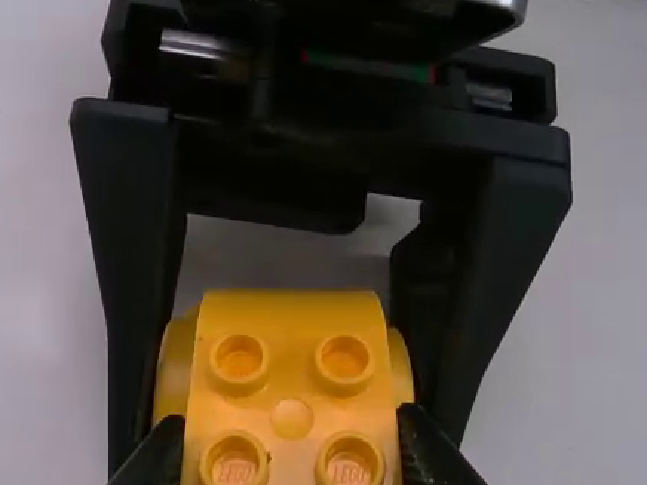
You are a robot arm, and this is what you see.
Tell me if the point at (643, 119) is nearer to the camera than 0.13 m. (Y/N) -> N
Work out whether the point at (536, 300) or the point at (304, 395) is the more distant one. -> point at (536, 300)
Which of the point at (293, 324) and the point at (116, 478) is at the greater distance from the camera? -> point at (293, 324)
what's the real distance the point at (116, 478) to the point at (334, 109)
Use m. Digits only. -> 0.077
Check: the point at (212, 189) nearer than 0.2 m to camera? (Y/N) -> Y
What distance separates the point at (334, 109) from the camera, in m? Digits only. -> 0.115
